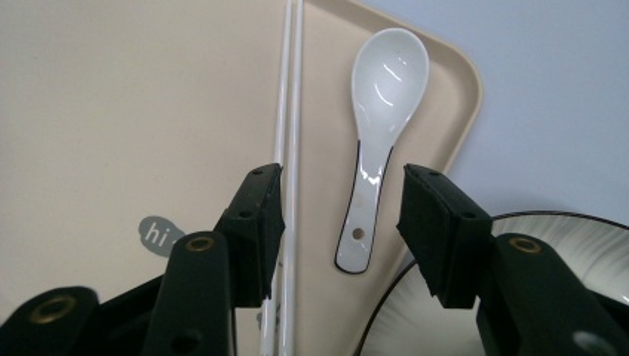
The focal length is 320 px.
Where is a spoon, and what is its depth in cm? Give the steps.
Position in the image: (389, 74)
Edges: (341, 269), (401, 28)
Apparent size = √((401 − 341)² + (269 − 28)²) = 248 px
Actual size ≈ 13.6 cm
Depth = focal length × actual size / apparent size = 320 × 13.6 / 248 = 17.5 cm
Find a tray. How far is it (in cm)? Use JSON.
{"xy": [138, 79], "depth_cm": 20.4}
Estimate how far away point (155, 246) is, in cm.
17.4
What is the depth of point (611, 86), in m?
0.20
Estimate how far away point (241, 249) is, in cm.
7.3
